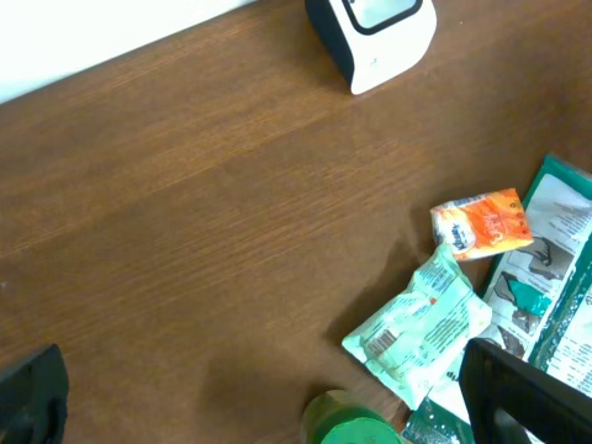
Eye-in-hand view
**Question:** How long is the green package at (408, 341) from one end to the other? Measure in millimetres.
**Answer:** The overall length of the green package at (408, 341) works out to 112mm.

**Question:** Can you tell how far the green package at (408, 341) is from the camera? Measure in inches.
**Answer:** The green package at (408, 341) lies at roughly 13.4in from the camera.

